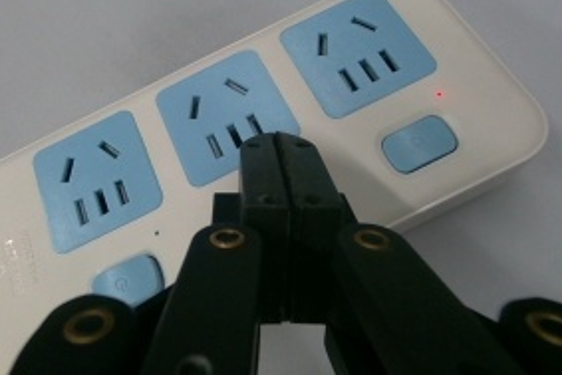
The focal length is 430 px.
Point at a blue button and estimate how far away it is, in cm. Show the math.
Position in the image: (418, 143)
Edge pixels: (387, 160), (449, 129)
Size in pixels = √((449 − 387)² + (160 − 129)²) = 69 px
Physical size ≈ 1.8 cm
Depth = focal length × physical size ÷ size in pixels = 430 × 1.8 ÷ 69 = 11.2 cm
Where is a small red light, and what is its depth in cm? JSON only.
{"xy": [439, 96], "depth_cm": 11.6}
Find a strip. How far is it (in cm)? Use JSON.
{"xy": [205, 207], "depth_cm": 11.5}
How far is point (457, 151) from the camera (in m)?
0.111
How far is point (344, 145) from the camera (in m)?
0.116
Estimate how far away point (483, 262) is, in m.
0.124
